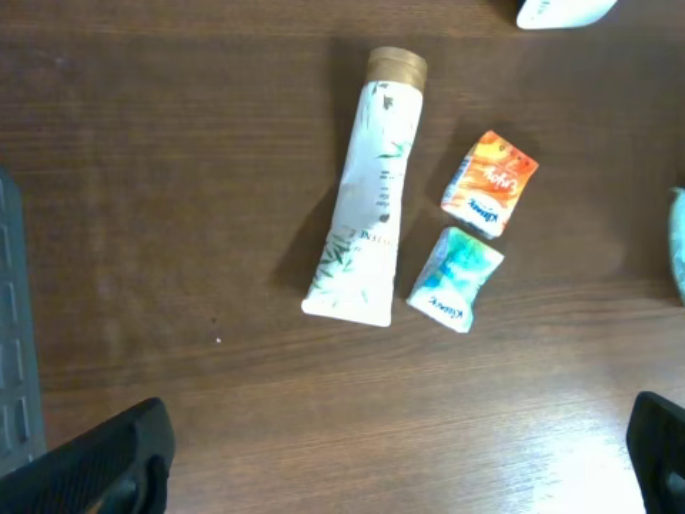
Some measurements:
Check the length of the green packet.
approximately 7.0 cm
Grasp planning: width of the green packet?
approximately 4.5 cm
